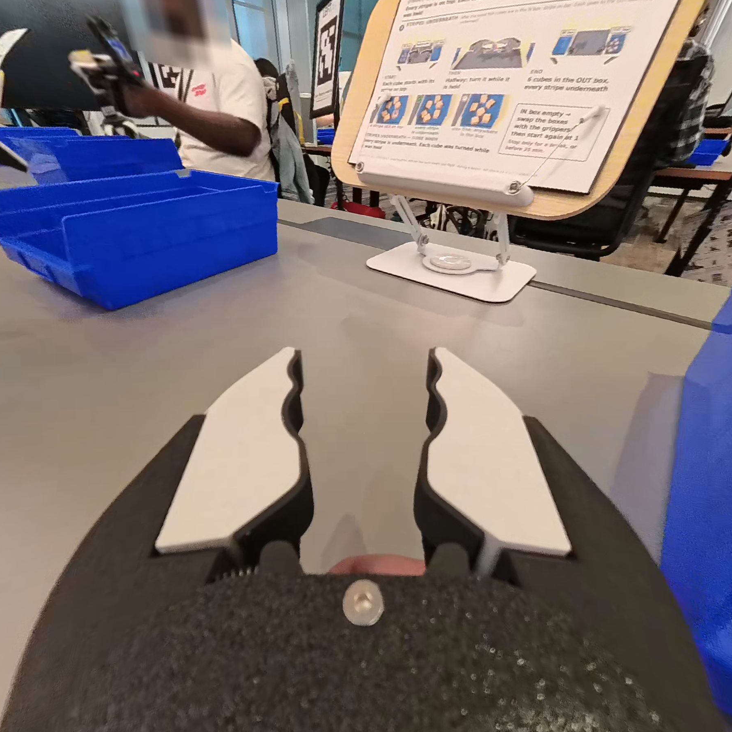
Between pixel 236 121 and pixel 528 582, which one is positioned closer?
pixel 528 582

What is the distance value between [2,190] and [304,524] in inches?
23.55

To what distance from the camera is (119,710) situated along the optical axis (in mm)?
38

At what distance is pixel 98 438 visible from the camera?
23.0 cm

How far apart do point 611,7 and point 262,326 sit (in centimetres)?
43.2

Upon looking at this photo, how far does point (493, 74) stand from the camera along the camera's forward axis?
13.65 inches

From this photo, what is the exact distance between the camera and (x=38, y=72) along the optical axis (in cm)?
264.6

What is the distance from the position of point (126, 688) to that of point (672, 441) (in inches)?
12.67

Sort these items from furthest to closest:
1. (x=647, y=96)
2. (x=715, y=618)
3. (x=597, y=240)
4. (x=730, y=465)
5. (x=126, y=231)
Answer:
1. (x=597, y=240)
2. (x=126, y=231)
3. (x=647, y=96)
4. (x=730, y=465)
5. (x=715, y=618)

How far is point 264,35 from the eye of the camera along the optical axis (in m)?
4.865

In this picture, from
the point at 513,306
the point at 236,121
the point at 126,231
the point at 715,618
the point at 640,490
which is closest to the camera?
the point at 715,618

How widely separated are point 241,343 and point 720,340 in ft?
1.276

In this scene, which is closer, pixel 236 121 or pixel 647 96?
pixel 647 96

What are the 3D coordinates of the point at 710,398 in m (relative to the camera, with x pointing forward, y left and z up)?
(0.199, -0.209, -0.020)

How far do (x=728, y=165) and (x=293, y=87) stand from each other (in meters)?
2.064

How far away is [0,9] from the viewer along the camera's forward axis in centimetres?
241.3

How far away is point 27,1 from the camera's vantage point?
2494 millimetres

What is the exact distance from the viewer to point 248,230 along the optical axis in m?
0.485

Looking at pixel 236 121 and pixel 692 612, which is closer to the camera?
pixel 692 612

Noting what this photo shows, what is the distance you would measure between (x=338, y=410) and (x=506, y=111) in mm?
344

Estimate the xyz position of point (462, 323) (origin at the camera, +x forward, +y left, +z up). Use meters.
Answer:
(0.375, -0.109, 0.047)

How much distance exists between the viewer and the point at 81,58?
757 mm

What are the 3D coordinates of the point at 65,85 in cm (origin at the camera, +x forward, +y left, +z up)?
(278.7, 247.1, 230.4)
